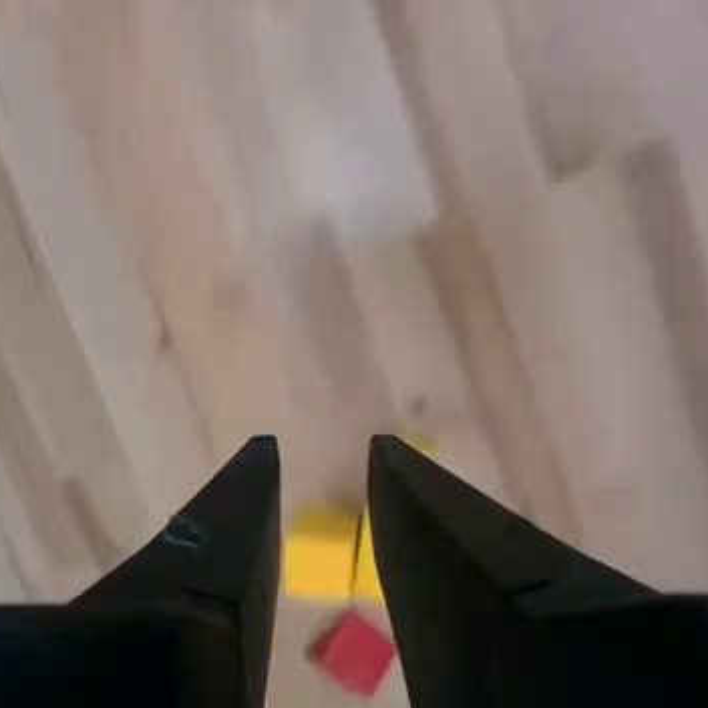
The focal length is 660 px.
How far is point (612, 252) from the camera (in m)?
0.26
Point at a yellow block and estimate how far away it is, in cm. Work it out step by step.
Position in the image: (324, 550)
Endpoints: (315, 598), (323, 509)
Apparent size = sqrt((323 - 315)^2 + (598 - 509)^2) = 89 px
Real size ≈ 3.9 cm
Distance from the camera = focal length * real size / apparent size = 660 * 3.9 / 89 = 28.9 cm
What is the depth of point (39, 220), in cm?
30.5
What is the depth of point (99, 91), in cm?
28.5
